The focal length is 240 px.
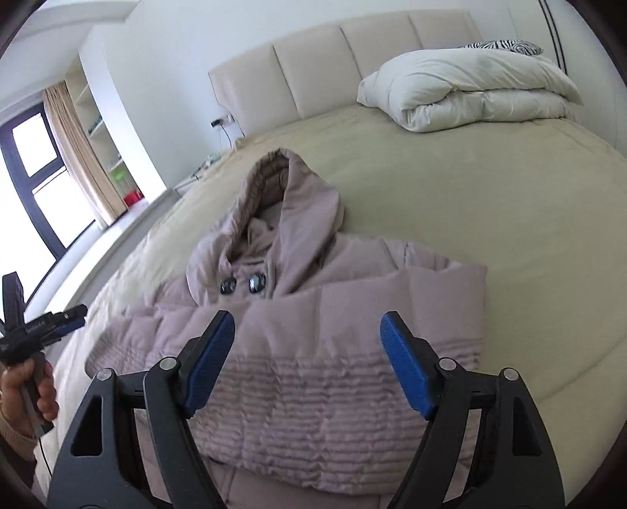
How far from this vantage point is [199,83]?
4.317ft

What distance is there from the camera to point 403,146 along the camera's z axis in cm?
53.4

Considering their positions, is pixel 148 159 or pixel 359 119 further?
pixel 148 159

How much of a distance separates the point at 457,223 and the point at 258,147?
111.5cm

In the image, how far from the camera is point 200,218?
60.2 centimetres

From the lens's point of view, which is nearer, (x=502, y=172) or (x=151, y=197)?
(x=502, y=172)

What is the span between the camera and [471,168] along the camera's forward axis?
35.6cm

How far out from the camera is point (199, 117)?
1.518 meters

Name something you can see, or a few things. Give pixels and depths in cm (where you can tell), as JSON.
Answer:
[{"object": "yellowish-beige blanket", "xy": [490, 219], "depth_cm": 25.1}, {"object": "folded white duvet", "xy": [470, 90], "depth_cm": 46.4}, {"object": "zebra-print pillow", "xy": [506, 46]}]

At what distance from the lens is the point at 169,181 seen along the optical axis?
1.621 m

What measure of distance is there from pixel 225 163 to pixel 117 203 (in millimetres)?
1436

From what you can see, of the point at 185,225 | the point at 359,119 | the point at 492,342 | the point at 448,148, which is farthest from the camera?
the point at 359,119

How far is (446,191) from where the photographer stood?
1.092 feet

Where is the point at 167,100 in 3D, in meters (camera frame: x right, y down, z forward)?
(-1.151, -1.258, 1.408)

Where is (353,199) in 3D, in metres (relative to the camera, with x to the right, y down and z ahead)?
(0.075, -0.096, 0.407)

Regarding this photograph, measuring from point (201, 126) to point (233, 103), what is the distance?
1.323 feet

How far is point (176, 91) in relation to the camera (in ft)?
4.463

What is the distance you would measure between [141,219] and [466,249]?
172.3cm
